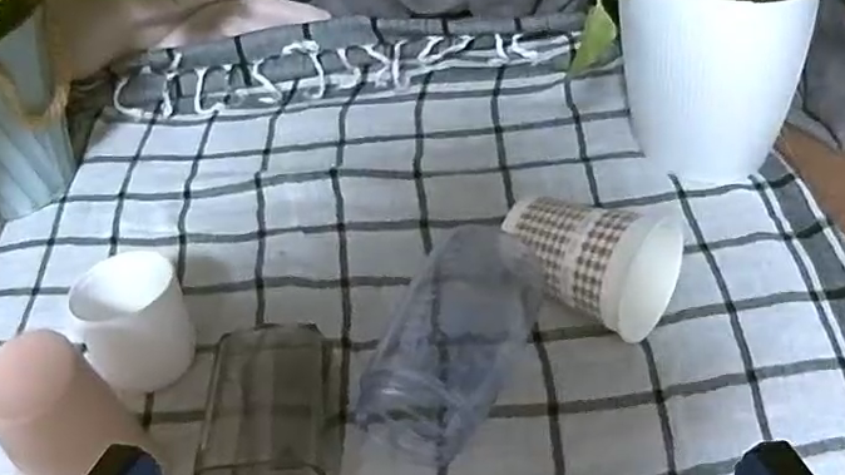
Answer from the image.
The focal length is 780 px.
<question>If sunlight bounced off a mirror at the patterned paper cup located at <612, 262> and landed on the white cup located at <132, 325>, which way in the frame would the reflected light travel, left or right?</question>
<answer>Left.</answer>
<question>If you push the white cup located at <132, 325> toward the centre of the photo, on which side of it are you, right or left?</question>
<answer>Left.</answer>
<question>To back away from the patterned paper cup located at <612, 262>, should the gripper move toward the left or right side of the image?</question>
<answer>Left.</answer>
